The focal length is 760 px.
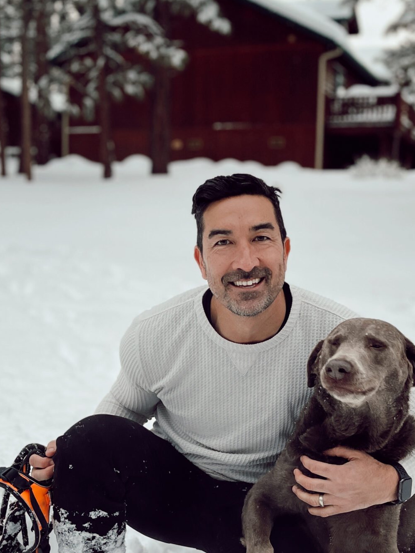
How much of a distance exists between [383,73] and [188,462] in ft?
96.3

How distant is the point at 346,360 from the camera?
2100mm

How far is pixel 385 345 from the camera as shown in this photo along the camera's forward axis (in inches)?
90.5

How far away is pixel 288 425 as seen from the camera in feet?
8.47

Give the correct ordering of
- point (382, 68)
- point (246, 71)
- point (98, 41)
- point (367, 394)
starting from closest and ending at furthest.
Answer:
point (367, 394) < point (98, 41) < point (246, 71) < point (382, 68)

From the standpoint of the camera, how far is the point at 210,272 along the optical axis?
2.48 metres

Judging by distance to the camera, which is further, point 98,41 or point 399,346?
point 98,41

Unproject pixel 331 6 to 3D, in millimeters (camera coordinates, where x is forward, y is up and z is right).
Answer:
(28341, 9569, 4449)

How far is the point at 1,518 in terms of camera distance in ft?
8.72

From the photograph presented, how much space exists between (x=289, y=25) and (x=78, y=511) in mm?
22483

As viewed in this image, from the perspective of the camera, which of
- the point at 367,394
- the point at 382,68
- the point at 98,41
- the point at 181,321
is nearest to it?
the point at 367,394

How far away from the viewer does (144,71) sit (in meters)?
20.2

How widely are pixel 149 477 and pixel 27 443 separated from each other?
1.70m

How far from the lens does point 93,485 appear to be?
2356 millimetres

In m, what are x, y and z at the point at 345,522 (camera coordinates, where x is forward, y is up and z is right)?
(2.26, -0.75, 0.42)

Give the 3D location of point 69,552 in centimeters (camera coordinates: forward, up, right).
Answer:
(236, -88, -44)

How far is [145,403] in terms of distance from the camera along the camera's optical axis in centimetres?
273

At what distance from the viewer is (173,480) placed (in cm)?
257

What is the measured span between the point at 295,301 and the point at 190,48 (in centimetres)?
2309

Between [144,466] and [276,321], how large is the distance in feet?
2.16

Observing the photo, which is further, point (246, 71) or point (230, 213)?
point (246, 71)

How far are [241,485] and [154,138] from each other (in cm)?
1651

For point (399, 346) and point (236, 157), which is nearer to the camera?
point (399, 346)
